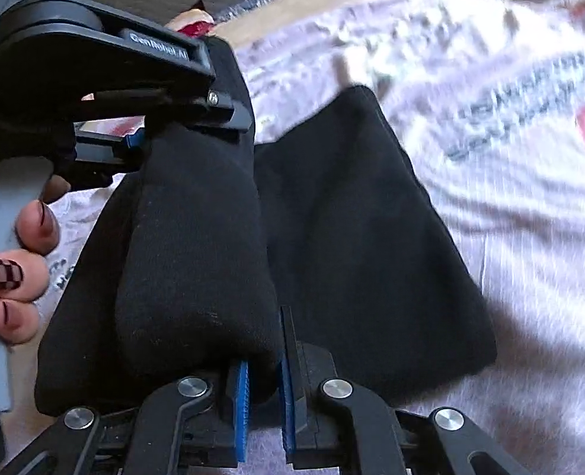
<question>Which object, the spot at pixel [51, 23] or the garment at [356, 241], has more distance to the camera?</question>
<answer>I think the garment at [356, 241].</answer>
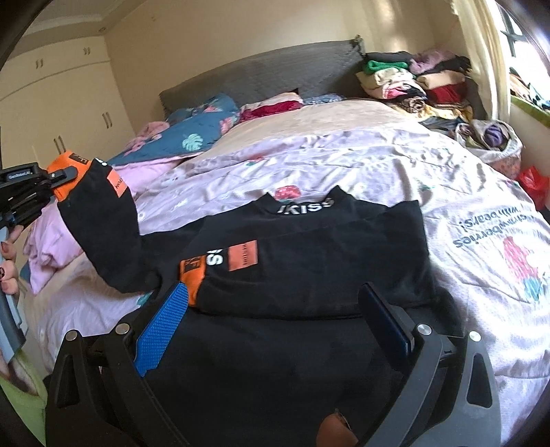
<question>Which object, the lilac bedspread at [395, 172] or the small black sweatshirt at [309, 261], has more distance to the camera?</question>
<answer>I think the lilac bedspread.</answer>
